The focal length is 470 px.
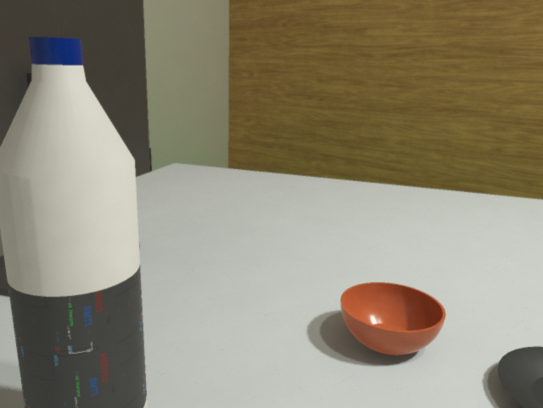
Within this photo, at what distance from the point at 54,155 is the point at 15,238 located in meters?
0.059

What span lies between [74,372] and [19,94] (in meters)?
0.431

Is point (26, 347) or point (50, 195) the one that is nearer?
point (50, 195)

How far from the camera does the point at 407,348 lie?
488mm

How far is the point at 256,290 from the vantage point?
25.82 inches

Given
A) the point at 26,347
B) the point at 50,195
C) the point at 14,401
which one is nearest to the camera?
the point at 50,195

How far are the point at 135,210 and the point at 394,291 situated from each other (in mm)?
365

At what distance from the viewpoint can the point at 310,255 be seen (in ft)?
2.569

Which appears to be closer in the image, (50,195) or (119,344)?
(50,195)

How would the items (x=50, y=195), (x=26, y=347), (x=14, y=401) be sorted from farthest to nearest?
(x=14, y=401), (x=26, y=347), (x=50, y=195)

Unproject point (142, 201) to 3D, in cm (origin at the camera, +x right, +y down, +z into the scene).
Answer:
(-28.9, -0.7, 105.8)

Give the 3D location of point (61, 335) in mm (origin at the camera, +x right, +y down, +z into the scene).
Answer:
(-136, 85, 307)

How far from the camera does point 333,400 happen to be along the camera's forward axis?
44.3 centimetres

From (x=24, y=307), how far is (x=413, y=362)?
384mm

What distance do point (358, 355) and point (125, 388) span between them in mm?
266

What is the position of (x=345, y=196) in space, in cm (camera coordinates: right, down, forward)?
(18.0, -1.7, 114.6)

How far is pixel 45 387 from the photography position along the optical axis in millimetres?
319

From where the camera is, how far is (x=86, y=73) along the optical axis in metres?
0.731

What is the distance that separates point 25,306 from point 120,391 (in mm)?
92

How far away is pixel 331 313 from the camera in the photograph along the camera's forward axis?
1.972ft

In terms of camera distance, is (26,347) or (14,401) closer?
(26,347)

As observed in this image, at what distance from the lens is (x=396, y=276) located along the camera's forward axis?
0.713 metres

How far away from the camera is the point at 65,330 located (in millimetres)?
306
